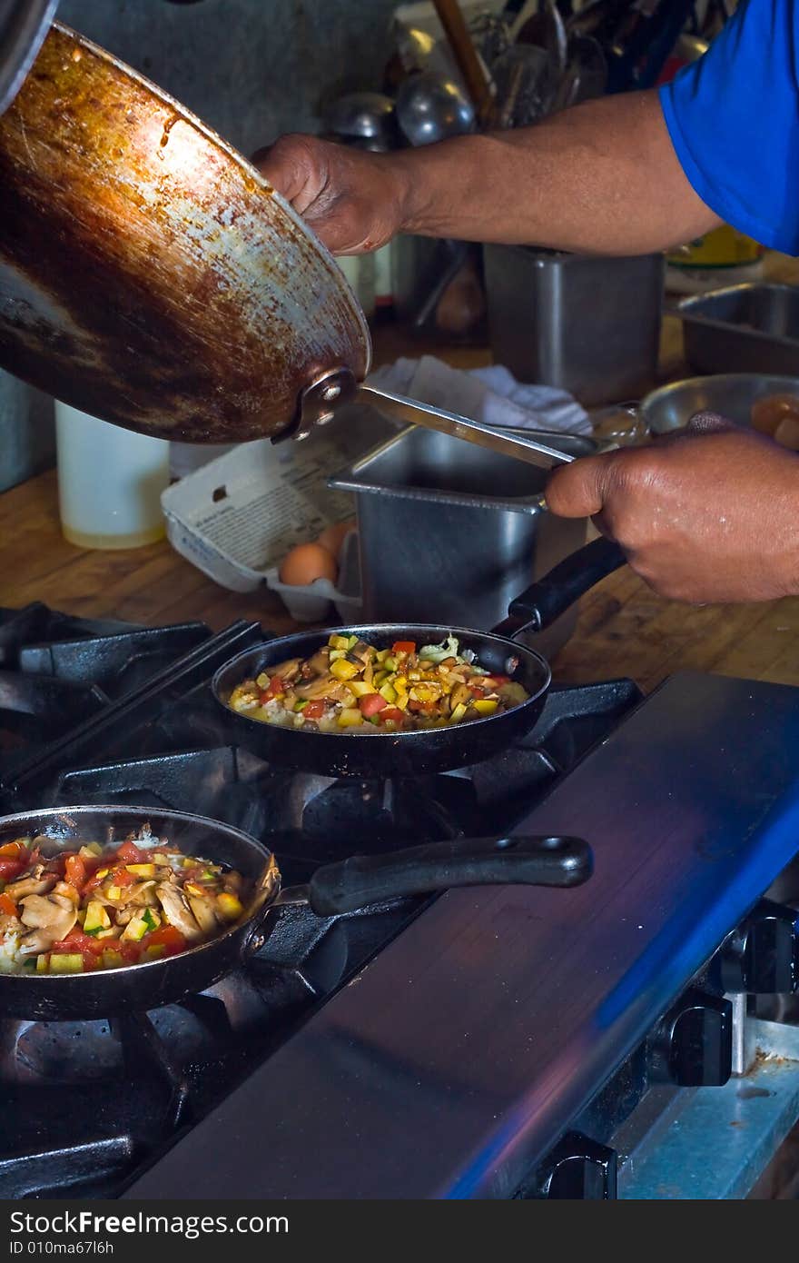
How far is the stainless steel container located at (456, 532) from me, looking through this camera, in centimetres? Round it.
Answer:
165 cm
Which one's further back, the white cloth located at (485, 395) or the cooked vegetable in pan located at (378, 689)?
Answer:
the white cloth
